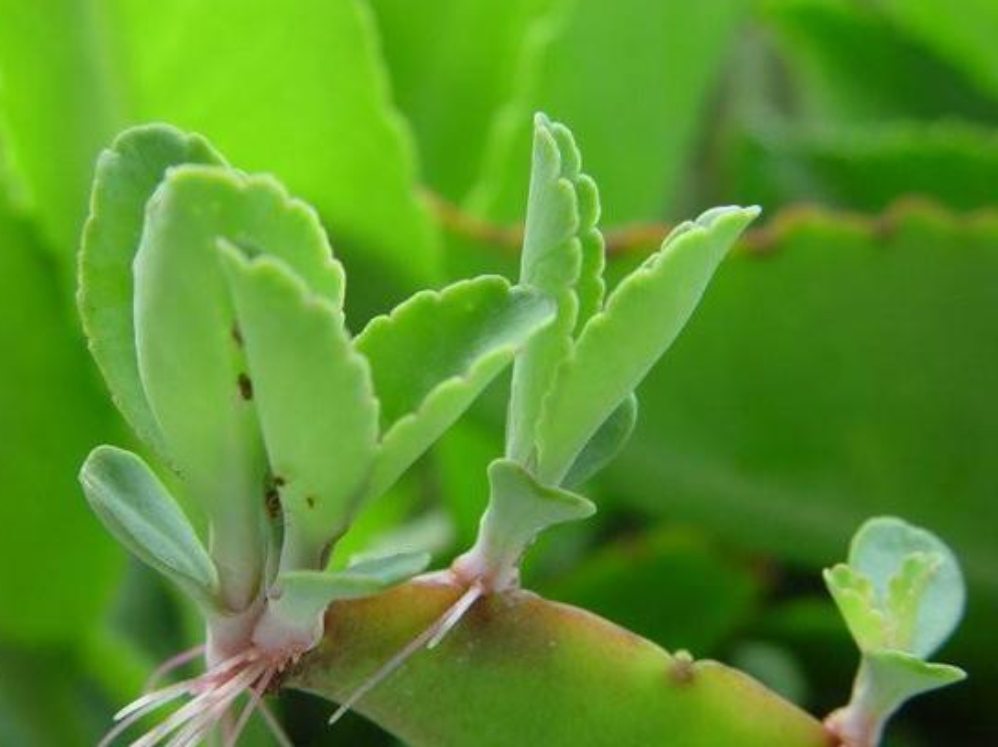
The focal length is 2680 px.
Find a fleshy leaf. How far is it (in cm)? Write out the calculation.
Position in the image: (200, 374)
Opposite edges: (167, 180), (240, 608)
Size in pixels = √((240 - 167)² + (608 - 180)²) = 434 px
Actual size ≈ 1.8 cm
Depth = focal length · actual size / size in pixels = 2680 · 1.8 / 434 = 11.1 cm
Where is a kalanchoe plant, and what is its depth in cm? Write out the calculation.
Position in the image: (260, 401)
Opposite edges: (238, 171), (238, 731)
Size in pixels = 731 - 171 = 560 px
Actual size ≈ 2.4 cm
Depth = focal length · actual size / size in pixels = 2680 · 2.4 / 560 = 11.5 cm
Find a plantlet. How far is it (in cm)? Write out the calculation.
Position in the image: (574, 367)
Opposite edges: (332, 718), (574, 141)
Size in pixels = √((574 - 332)² + (718 - 141)²) = 626 px
Actual size ≈ 2.7 cm
Depth = focal length · actual size / size in pixels = 2680 · 2.7 / 626 = 11.6 cm
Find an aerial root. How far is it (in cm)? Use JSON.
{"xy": [414, 647], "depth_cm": 11.6}
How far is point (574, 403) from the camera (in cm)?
11.7
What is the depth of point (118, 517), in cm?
11.4
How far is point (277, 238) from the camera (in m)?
0.111
